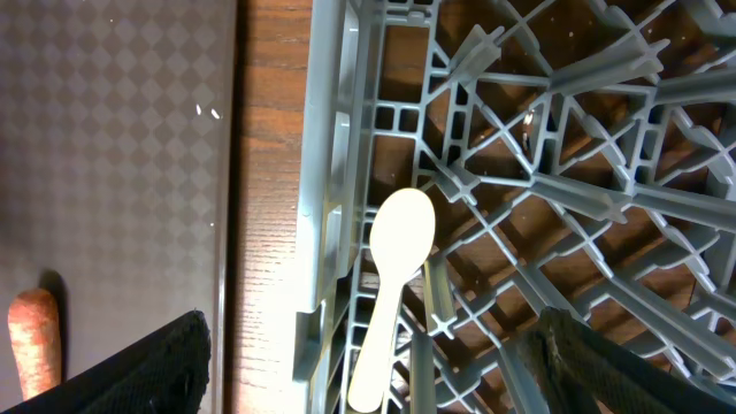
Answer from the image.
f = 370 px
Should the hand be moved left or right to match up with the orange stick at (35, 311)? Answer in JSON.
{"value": "left"}
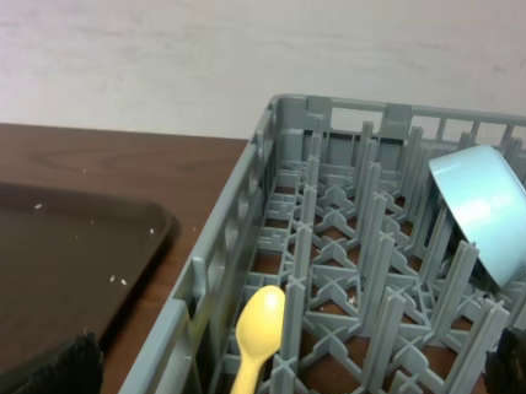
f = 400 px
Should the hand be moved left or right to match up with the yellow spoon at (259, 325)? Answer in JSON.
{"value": "left"}
